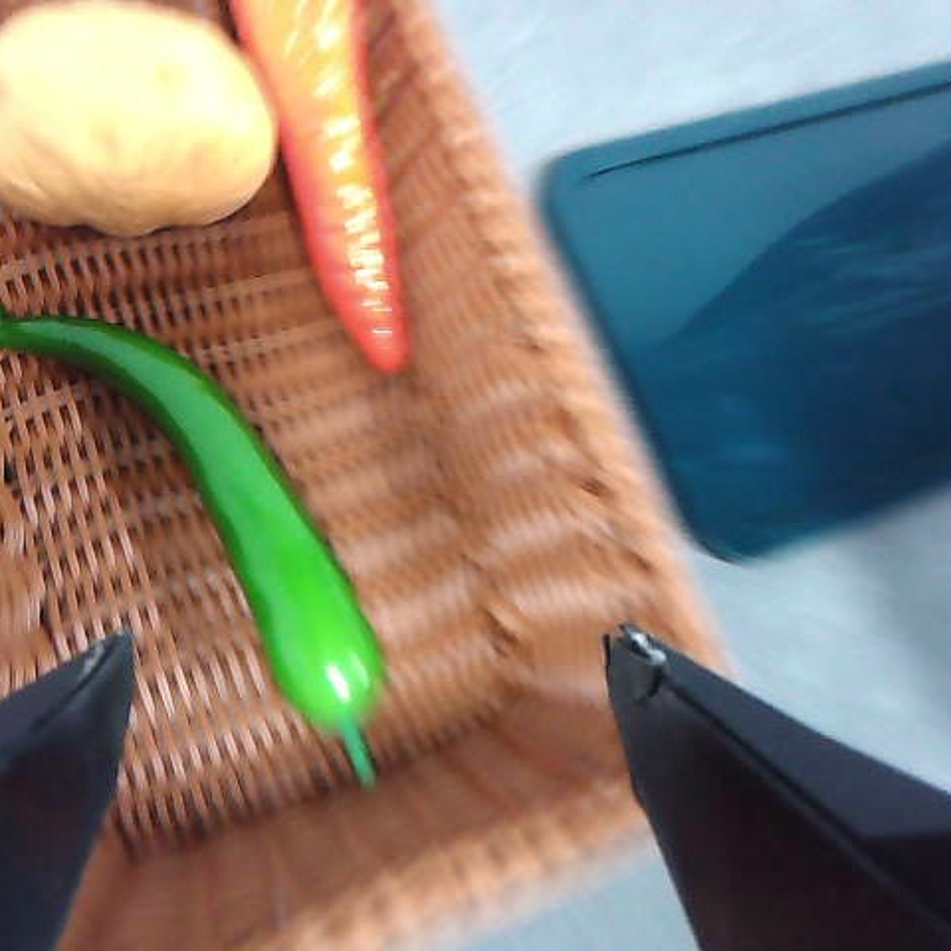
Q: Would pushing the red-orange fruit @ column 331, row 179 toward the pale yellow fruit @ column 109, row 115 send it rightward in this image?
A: no
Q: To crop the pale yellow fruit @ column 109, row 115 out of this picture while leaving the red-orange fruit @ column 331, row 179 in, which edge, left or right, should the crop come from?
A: left
